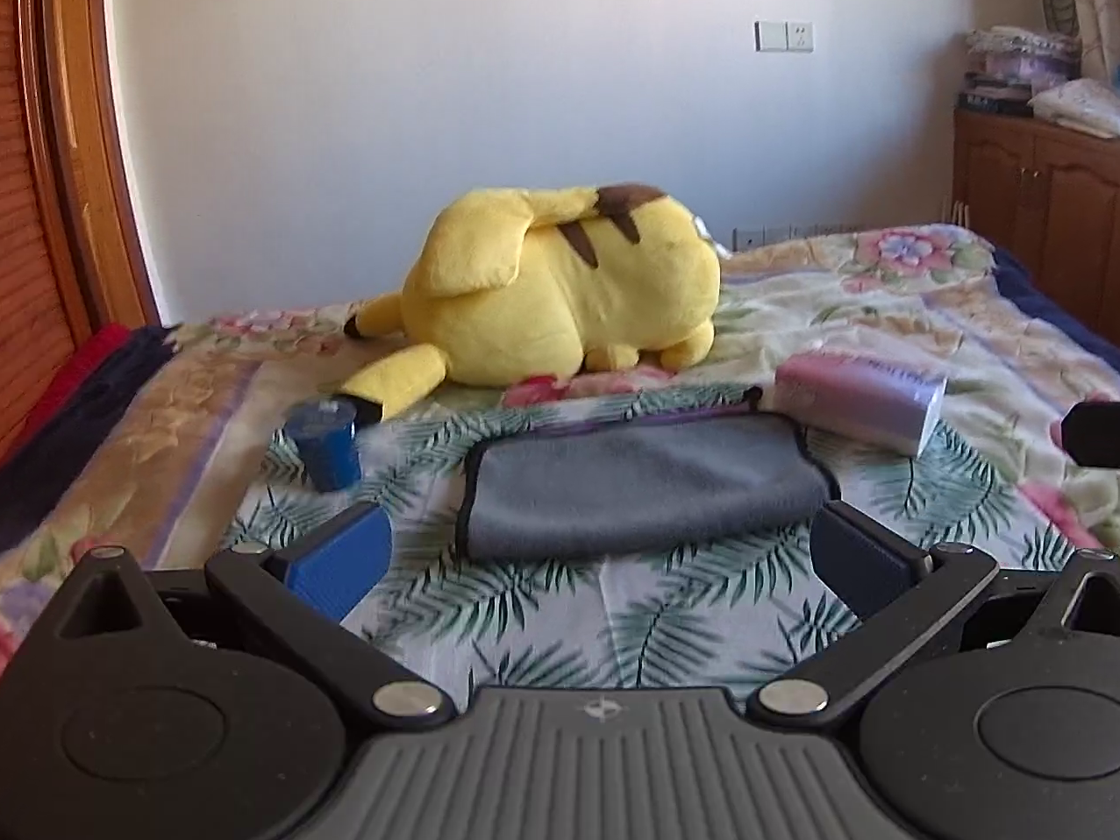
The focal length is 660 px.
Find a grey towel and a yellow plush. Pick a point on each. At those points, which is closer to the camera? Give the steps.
Grey towel: pixel (644, 490), depth ≈ 50.6 cm
Yellow plush: pixel (574, 288), depth ≈ 74.1 cm
Compare the depths: 50.6 < 74.1
Answer: grey towel
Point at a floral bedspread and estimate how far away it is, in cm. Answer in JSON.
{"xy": [995, 310], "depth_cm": 85.4}
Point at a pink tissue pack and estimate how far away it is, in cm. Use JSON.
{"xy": [859, 402], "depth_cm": 55.1}
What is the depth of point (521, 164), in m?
1.65
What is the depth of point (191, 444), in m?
0.61
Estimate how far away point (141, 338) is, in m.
0.80
